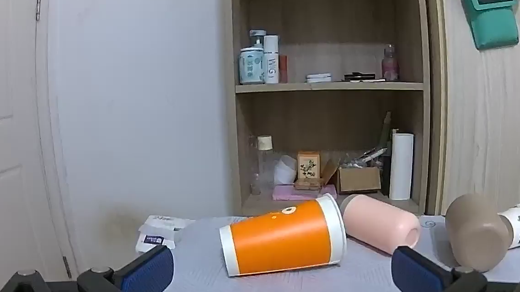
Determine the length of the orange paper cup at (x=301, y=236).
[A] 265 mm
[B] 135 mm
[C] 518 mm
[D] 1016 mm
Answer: [B]
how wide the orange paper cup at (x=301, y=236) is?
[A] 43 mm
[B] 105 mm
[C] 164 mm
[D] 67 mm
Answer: [D]
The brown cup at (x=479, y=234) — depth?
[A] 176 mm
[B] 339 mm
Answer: [B]
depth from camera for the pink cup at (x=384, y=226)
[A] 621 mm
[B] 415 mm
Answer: [B]
